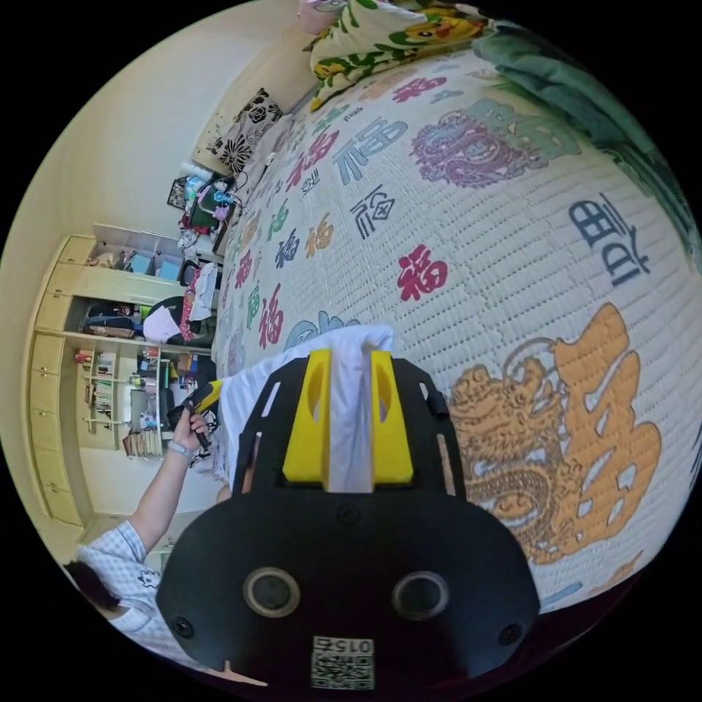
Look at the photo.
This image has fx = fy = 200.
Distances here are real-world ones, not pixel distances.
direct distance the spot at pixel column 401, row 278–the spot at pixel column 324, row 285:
108 mm
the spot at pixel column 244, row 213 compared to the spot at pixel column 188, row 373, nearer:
the spot at pixel column 244, row 213
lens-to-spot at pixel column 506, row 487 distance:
93 mm
